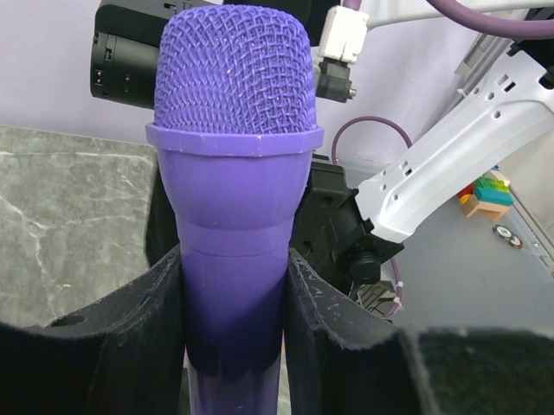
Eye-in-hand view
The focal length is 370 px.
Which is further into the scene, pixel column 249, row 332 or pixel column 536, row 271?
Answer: Pixel column 536, row 271, it's more distant.
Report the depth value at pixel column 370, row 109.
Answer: The depth is 67.4 centimetres.
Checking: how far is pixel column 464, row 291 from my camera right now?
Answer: The camera is 59.7 centimetres from pixel column 464, row 291.
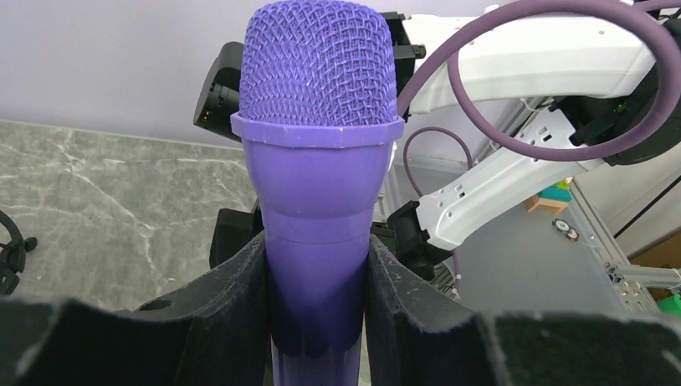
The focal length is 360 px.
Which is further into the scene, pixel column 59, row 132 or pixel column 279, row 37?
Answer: Pixel column 59, row 132, it's more distant.
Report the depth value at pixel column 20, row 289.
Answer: The depth is 42.7 centimetres.
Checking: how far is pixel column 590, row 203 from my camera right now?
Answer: The camera is 84.4 centimetres from pixel column 590, row 203.
